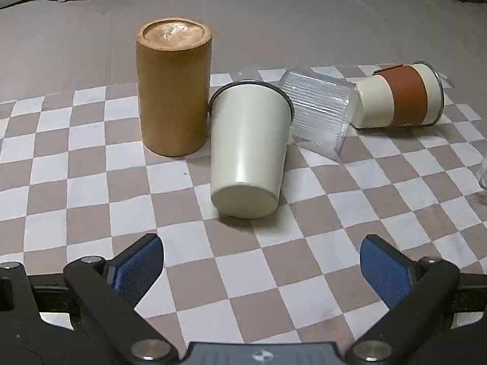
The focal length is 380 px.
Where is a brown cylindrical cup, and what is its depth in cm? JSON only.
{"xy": [175, 86], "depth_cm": 31.6}
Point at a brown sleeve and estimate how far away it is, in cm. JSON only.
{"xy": [400, 97], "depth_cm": 40.0}
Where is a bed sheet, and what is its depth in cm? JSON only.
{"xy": [312, 27], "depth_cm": 80.9}
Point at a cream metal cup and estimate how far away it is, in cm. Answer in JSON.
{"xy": [250, 151], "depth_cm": 30.3}
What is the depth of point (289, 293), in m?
0.275
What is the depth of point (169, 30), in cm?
32.0
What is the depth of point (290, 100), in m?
0.352
